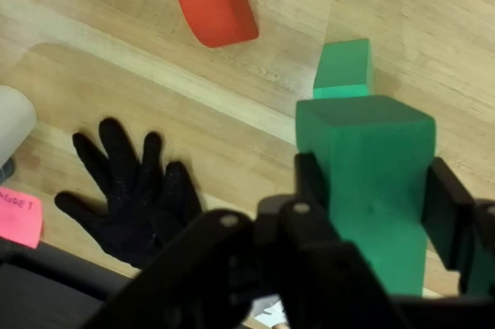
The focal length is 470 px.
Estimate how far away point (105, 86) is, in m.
0.445
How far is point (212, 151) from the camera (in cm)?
46.9
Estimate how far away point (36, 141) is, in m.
0.505
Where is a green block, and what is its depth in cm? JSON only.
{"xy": [345, 66], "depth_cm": 33.9}
